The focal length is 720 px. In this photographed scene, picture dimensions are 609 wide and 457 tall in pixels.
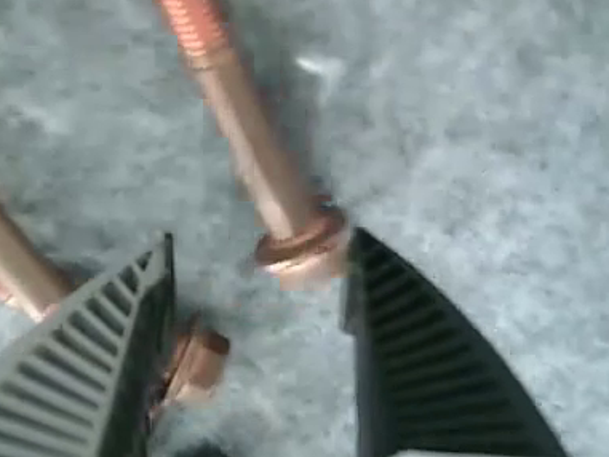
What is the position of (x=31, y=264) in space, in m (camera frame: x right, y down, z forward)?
(-0.053, 0.007, 0.137)

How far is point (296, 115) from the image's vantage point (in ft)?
0.422

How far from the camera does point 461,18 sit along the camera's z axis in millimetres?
121

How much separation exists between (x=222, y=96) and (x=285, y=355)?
0.060 m

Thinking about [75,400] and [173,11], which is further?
[173,11]

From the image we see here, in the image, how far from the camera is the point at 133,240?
0.141m

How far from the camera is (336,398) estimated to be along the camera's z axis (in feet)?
0.527

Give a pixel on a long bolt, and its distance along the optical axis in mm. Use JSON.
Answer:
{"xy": [222, 80], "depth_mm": 121}

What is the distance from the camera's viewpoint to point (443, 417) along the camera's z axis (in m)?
0.090

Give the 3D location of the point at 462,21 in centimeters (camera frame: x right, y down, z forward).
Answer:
(2.7, -3.5, 12.1)

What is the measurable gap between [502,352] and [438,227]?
0.034 metres

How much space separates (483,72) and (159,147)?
59mm

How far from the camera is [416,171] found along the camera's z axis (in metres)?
0.135

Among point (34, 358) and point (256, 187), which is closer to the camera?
point (34, 358)

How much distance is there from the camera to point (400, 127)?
130mm

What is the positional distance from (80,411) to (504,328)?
94mm

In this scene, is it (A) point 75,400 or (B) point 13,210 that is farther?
(B) point 13,210

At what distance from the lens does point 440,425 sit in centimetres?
8.9
